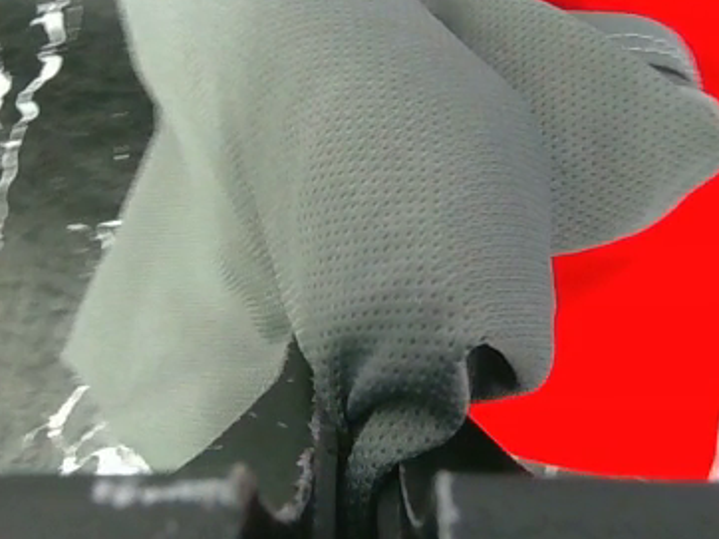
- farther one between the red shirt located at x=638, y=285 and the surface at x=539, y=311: red shirt located at x=638, y=285
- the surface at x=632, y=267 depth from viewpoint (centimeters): 28
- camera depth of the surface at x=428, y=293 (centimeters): 10
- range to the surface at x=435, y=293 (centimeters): 10
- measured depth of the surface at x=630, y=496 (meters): 0.03
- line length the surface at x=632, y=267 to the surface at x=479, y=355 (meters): 0.19
